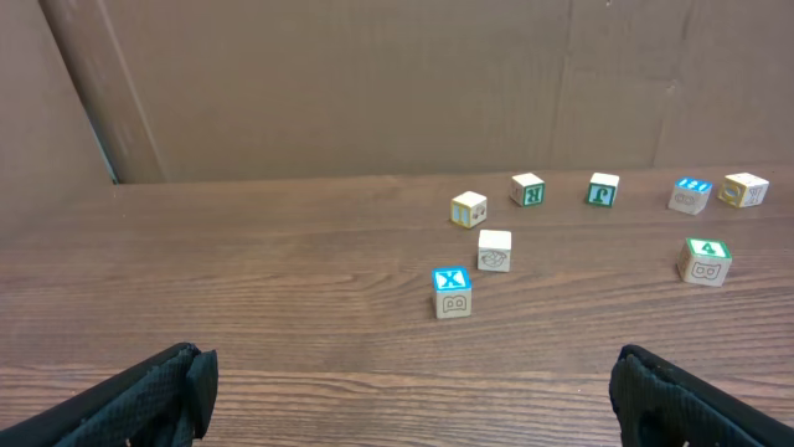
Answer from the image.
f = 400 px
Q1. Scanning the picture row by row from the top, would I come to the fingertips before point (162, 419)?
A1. yes

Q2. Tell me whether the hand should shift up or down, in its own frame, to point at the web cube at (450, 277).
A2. down

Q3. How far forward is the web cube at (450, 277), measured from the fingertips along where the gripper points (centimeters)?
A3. 22.1 cm

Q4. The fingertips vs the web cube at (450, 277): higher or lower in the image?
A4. lower

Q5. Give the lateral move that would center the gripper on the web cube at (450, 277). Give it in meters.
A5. 0.045 m right

